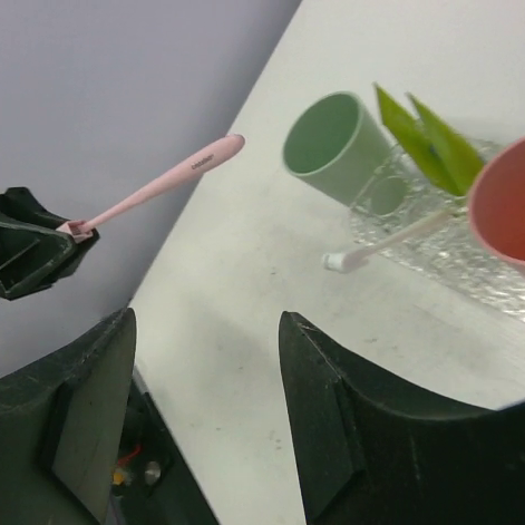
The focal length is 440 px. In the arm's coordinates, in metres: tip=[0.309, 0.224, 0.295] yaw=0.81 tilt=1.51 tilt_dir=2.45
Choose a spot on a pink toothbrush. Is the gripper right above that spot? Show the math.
Pink toothbrush: at (217, 153)
Going straight down, the gripper lands at: (509, 450)
Error right in the picture ~ -0.042 m
Error up in the picture ~ 0.157 m
Picture right, in the arm's axes = (cos(yaw), sin(yaw)) = (cos(0.81), sin(0.81)) = (0.689, 0.724)
Picture up, in the arm's axes = (-sin(yaw), cos(yaw)) = (-0.724, 0.689)
Move = error right * picture right + error up * picture up = -0.042 * (0.689, 0.724) + 0.157 * (-0.724, 0.689) = (-0.143, 0.078) m
Goal = tip + move = (0.309, 0.224) + (-0.143, 0.078) = (0.166, 0.302) m
Distance to move = sqrt((-0.143)**2 + 0.078**2) = 0.163 m
Lined up (within 0.02 m)? 0.163 >= 0.02, so no
